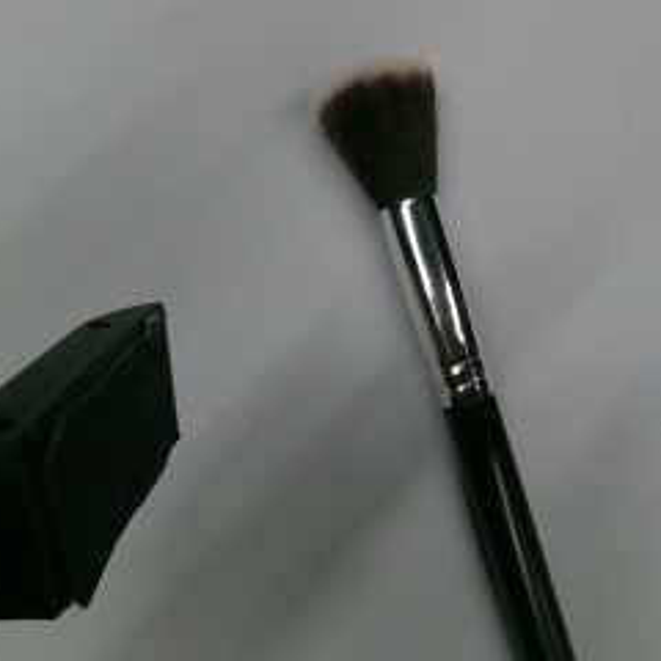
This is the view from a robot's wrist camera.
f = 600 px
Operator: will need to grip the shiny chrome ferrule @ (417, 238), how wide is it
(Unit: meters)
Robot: approx. 0.012 m
